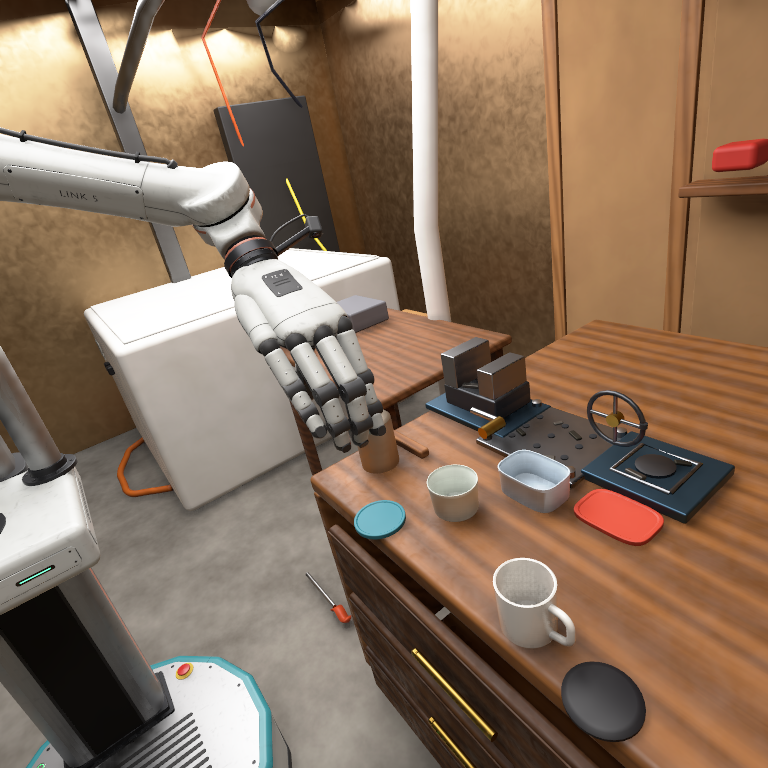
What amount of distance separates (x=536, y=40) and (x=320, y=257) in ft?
5.133

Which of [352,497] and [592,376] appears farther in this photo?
[592,376]

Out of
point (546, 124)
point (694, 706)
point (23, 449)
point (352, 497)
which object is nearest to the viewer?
point (694, 706)

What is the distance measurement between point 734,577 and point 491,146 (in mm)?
2573

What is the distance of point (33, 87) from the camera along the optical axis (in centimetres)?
269.8

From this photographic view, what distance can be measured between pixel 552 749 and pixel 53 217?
3439 mm

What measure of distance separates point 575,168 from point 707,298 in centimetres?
85.0

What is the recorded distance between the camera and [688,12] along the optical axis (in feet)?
5.789

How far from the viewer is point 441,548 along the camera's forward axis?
887 millimetres

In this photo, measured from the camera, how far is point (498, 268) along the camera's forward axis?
3051 millimetres

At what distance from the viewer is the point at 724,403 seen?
112.0cm

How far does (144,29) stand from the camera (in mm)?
2088

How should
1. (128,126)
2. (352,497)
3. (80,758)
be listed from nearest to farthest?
(352,497) → (80,758) → (128,126)

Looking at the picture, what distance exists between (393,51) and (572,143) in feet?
4.723

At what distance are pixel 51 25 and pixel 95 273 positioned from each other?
1.320 meters

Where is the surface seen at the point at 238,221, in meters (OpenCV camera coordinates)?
(-0.173, -0.193, 0.587)

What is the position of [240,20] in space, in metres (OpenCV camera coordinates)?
(-0.931, -2.359, 3.199)

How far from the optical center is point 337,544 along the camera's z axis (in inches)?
42.67

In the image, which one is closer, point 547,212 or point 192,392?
point 192,392

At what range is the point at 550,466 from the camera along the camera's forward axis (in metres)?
0.972

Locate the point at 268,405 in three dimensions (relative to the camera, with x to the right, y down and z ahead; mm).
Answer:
(-588, 109, 2509)

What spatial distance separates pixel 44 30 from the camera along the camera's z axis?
2666 millimetres

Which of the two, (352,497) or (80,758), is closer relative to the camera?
(352,497)
